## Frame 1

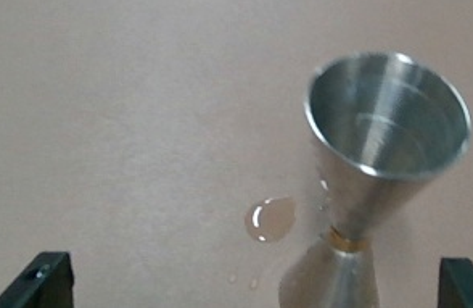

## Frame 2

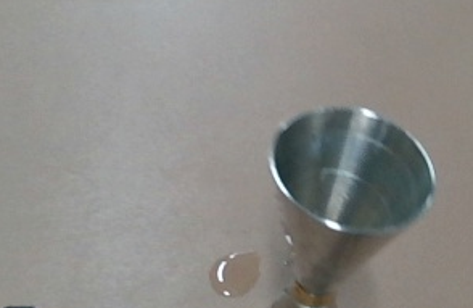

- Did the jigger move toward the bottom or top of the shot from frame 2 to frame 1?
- top
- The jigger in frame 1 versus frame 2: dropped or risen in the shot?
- risen
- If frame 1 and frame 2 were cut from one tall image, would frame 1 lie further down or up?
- down
